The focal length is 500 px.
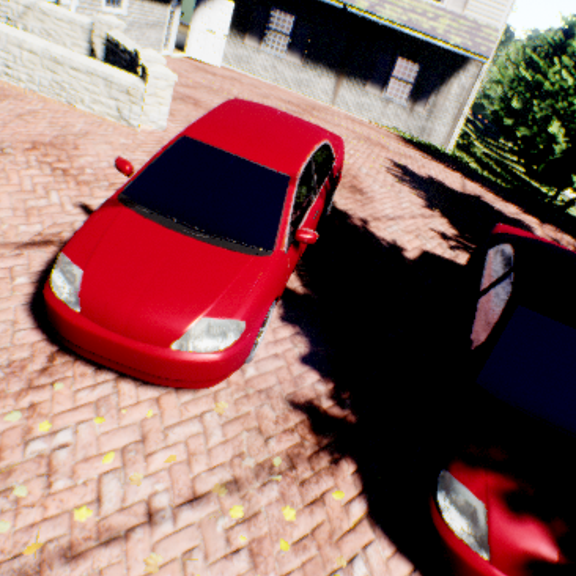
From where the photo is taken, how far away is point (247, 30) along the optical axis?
19122 millimetres

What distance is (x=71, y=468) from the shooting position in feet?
13.5

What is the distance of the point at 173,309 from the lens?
14.4ft

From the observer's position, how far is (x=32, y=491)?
391 cm

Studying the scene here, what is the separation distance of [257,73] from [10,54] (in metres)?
12.5

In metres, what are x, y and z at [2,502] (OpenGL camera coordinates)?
(-1.94, -1.47, -3.81)

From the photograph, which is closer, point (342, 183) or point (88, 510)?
point (88, 510)

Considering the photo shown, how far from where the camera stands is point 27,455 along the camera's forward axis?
13.5 feet

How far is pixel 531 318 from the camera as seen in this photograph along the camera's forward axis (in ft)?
14.8

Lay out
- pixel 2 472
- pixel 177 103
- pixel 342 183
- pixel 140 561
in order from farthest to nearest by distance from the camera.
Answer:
pixel 177 103
pixel 342 183
pixel 2 472
pixel 140 561

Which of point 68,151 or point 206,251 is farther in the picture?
point 68,151

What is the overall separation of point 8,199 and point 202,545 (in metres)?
4.62

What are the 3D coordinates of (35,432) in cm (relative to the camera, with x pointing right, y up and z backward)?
(-194, -111, -427)

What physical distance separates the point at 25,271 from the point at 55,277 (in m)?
1.17

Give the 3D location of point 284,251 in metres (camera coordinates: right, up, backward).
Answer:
(-0.01, 0.39, -5.11)

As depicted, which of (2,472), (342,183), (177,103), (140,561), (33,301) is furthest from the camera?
(177,103)

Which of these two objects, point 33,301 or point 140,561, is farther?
point 33,301

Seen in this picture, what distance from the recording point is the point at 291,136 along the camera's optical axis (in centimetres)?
600

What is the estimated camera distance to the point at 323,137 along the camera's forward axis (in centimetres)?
638

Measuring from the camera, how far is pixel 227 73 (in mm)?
18518

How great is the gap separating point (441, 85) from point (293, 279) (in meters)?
14.5

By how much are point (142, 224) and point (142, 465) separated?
83.2 inches

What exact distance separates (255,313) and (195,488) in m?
1.50
